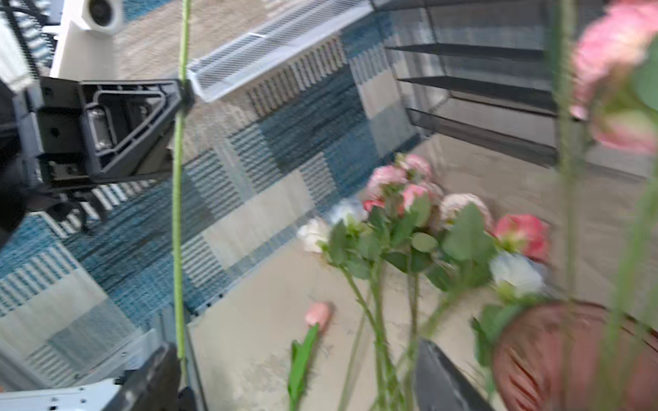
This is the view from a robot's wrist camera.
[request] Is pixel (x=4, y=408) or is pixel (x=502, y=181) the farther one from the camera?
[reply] Ranking pixel (x=4, y=408) and pixel (x=502, y=181) by depth, the farther comes out as pixel (x=502, y=181).
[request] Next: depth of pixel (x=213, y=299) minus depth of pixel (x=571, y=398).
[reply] How much farther pixel (x=213, y=299) is than pixel (x=571, y=398) from the camera: 470 millimeters.
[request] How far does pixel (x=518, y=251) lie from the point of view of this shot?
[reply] The distance between the camera and pixel (x=518, y=251) comes out to 535 millimeters.
